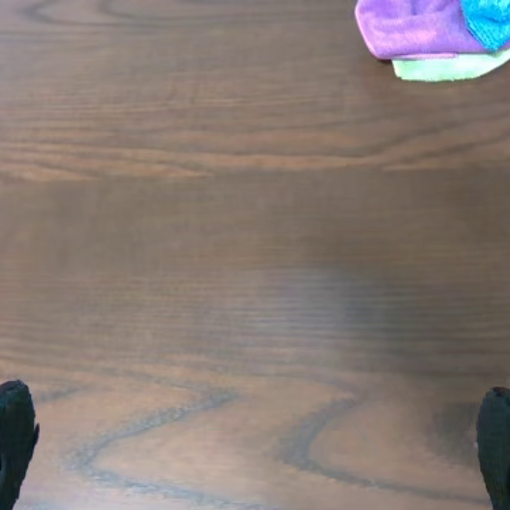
EE-frame delta to the blue cloth at column 496, row 20 (inches):
right by 7.6, up by 3.5 and forward by 13.2
finger-to-purple cloth at column 411, row 27 gap (inches):
15.4
